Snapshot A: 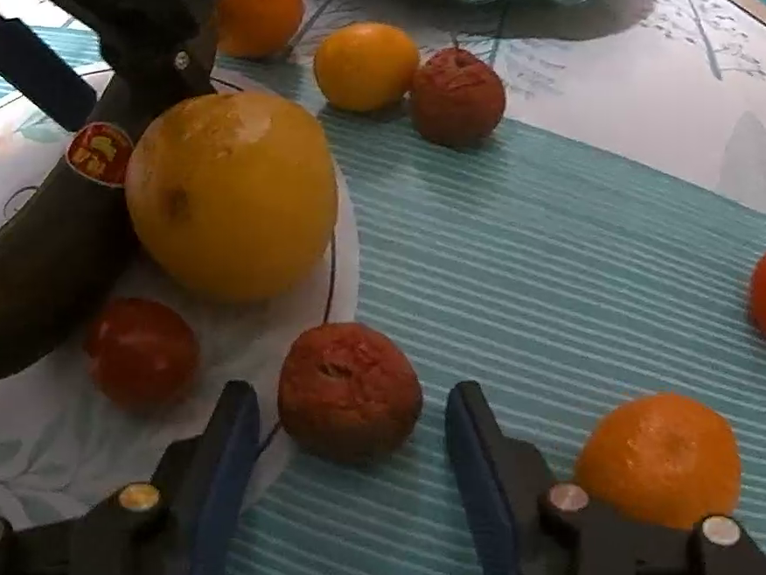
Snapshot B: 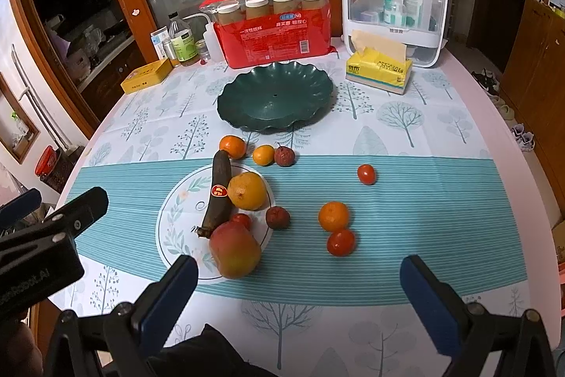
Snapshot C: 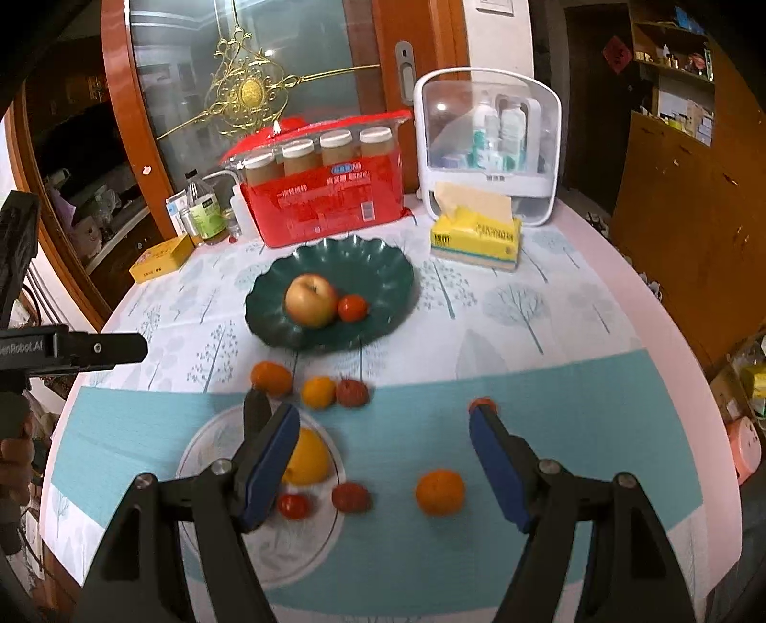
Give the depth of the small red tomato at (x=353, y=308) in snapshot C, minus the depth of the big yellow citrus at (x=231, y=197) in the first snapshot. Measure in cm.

24.0cm

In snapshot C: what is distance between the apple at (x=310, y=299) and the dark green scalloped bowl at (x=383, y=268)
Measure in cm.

14.4cm

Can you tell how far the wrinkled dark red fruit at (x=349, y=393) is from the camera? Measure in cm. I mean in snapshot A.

10.6cm

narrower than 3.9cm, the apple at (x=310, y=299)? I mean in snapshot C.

nope

